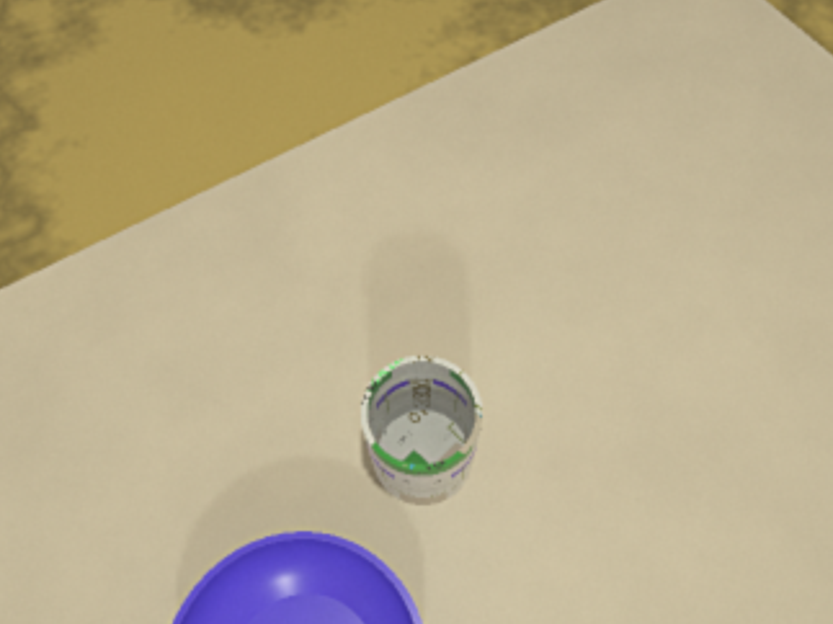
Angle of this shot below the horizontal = 62 deg
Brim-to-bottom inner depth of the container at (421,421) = 43 mm
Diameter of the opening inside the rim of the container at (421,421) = 35 mm
